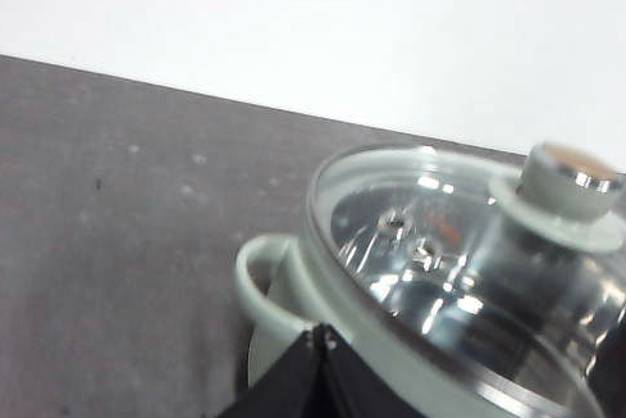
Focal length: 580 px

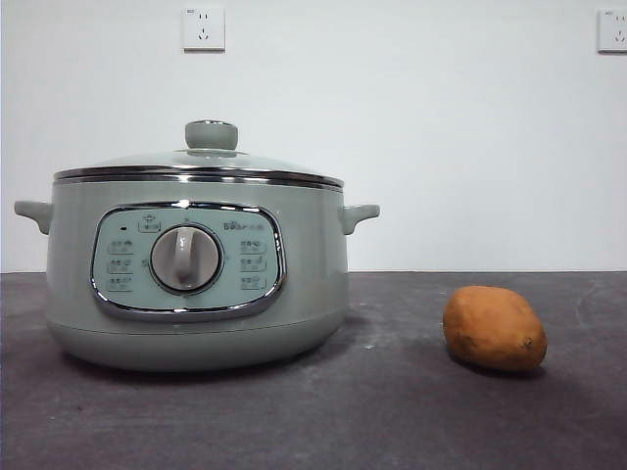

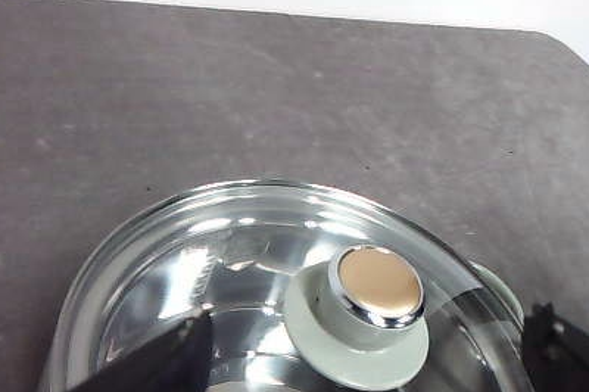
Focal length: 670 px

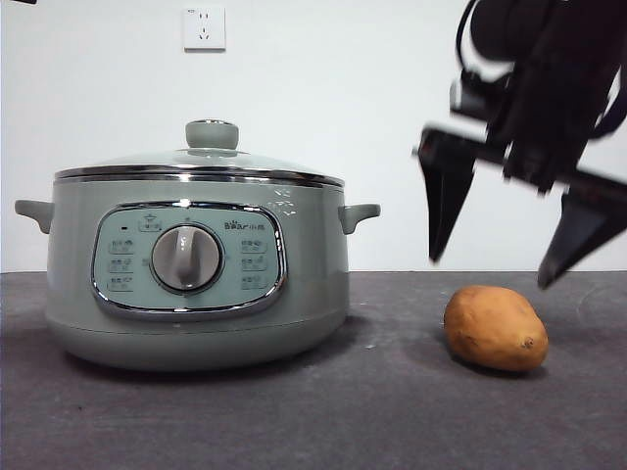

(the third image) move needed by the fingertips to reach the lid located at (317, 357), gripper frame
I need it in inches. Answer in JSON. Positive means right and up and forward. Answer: {"right_in": -1, "up_in": -3, "forward_in": 5}
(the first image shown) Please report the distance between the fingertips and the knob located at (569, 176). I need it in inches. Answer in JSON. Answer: {"result_in": 7}
